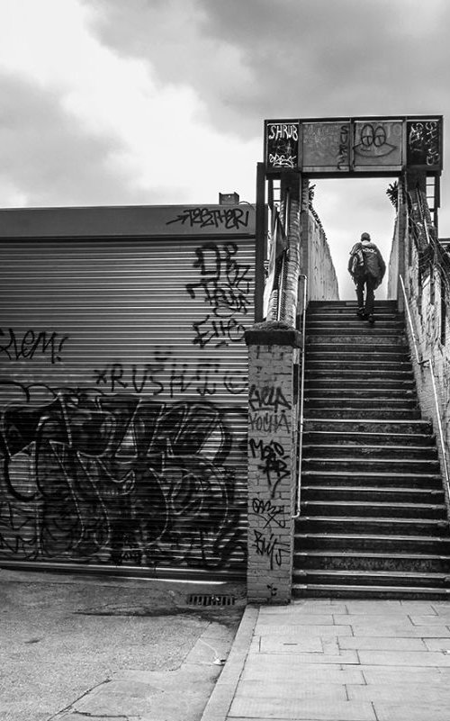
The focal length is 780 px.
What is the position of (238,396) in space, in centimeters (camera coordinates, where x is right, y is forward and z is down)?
(18, 1018, 47)

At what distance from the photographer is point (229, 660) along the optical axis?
6.37 m

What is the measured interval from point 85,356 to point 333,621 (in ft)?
16.1

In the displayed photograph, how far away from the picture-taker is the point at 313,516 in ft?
31.5

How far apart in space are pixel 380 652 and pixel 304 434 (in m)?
4.42

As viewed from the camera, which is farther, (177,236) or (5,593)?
(177,236)

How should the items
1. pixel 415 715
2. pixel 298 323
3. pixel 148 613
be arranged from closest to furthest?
1. pixel 415 715
2. pixel 148 613
3. pixel 298 323

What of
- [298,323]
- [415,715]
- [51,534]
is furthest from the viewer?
[298,323]

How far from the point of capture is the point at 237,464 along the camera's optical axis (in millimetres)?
9945

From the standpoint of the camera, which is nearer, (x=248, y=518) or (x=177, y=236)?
(x=248, y=518)

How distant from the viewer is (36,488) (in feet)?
33.6

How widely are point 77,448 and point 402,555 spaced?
4.31m

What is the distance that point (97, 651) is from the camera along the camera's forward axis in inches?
269

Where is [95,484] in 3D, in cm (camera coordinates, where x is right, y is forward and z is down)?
(-167, 1012, 161)

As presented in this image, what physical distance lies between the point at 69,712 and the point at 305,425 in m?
6.28

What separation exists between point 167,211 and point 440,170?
23.4 ft

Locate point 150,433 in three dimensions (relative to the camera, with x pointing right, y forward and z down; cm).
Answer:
(-97, 1016, 95)

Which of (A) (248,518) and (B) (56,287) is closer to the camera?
(A) (248,518)

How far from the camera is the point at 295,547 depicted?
364 inches

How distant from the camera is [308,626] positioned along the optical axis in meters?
7.51

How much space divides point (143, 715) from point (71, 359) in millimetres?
5996

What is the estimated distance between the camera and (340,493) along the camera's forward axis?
32.1 ft

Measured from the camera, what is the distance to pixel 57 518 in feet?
33.3
